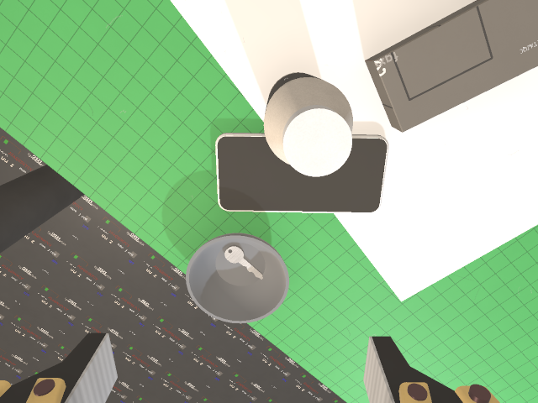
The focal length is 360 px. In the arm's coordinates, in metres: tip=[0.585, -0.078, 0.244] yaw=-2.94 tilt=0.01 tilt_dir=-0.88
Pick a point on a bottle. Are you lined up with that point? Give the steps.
Bottle: pixel (310, 127)
Spot straight below the gripper: (262, 166)
Gap right in the image ≈ 0.027 m
Gap up in the image ≈ 0.060 m
Image right, in the arm's axes = (cos(yaw), sin(yaw)) = (cos(-2.94), sin(-2.94)) = (-0.980, -0.200)
Image up, in the arm's axes = (-sin(yaw), cos(yaw)) = (0.200, -0.980)
Move = gap right × image right + gap up × image up = 0.027 × (-0.980, -0.200) + 0.060 × (0.200, -0.980) = (-0.014, -0.064) m
Target = tip + move = (0.585, -0.078) + (-0.014, -0.064) = (0.571, -0.142) m
Length of the move = √((-0.014)² + (-0.064)²) = 0.066 m
Lined up (within 0.02 m)? 0.066 ≥ 0.02, so no
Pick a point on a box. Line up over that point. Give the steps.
Box: pixel (456, 60)
Spot straight below the gripper: (262, 166)
Gap right in the image ≈ 0.142 m
Gap up in the image ≈ 0.087 m
Image right, in the arm's axes = (cos(yaw), sin(yaw)) = (cos(-2.94), sin(-2.94)) = (-0.980, -0.200)
Image up, in the arm's axes = (-sin(yaw), cos(yaw)) = (0.200, -0.980)
Move = gap right × image right + gap up × image up = 0.142 × (-0.980, -0.200) + 0.087 × (0.200, -0.980) = (-0.122, -0.114) m
Target = tip + move = (0.585, -0.078) + (-0.122, -0.114) = (0.463, -0.192) m
Length of the move = √((-0.122)² + (-0.114)²) = 0.167 m
Lined up already (within 0.02 m)? 0.167 ≥ 0.02, so no
